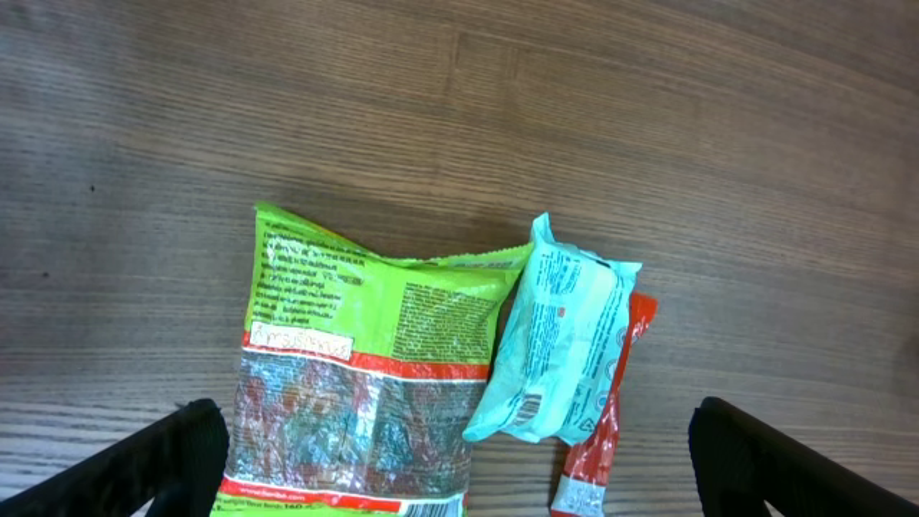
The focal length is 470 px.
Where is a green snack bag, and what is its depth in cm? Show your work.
Position in the image: (368, 336)
Opposite edges: (241, 360), (480, 396)
Size in pixels = sqrt((480 - 241)^2 + (396 - 360)^2) = 242 px
True size: about 12.2 cm
Distance = focal length * true size / size in pixels = 470 * 12.2 / 242 = 23.7 cm
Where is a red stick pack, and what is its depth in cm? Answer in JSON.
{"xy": [589, 464], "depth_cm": 28.3}
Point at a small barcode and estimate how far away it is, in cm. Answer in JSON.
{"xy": [527, 410], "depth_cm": 24.6}
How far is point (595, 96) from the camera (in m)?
0.289
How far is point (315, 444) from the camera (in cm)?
23.2
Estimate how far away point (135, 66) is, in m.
0.223
